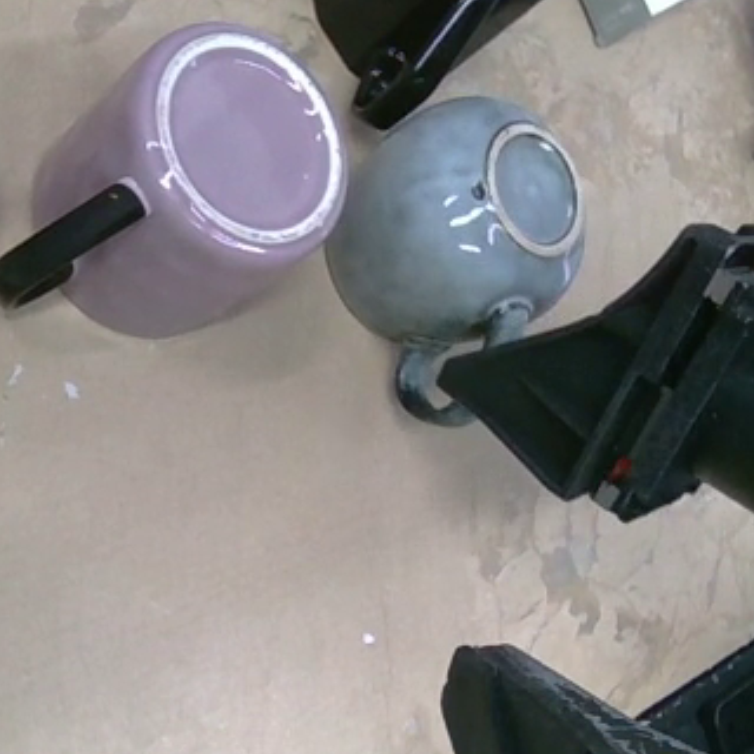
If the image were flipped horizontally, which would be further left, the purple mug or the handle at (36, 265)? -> the purple mug
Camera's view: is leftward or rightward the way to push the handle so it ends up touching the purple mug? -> rightward
